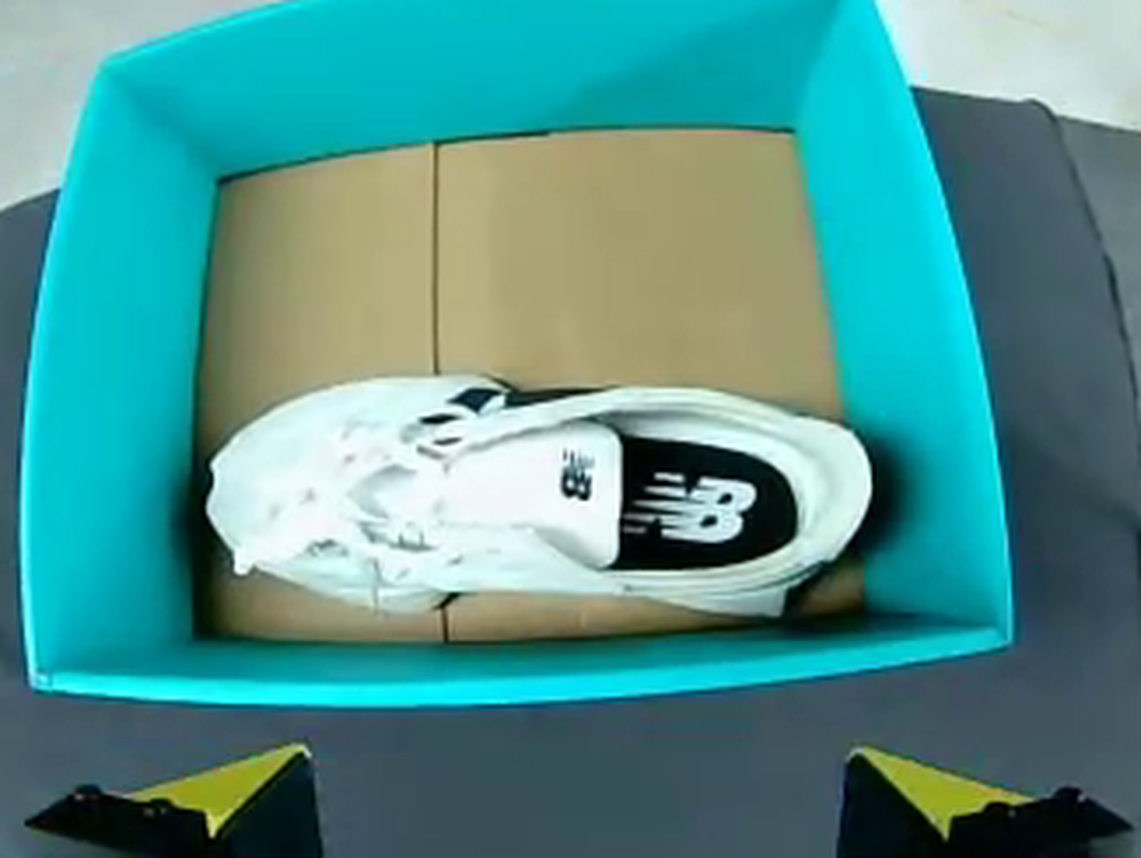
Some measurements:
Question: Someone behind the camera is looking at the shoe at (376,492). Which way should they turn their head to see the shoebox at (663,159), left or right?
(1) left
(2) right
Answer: 2

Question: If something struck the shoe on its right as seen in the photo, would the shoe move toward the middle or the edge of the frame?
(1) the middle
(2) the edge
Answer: 2

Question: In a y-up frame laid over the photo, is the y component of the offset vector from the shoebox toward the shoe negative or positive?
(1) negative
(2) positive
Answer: 1

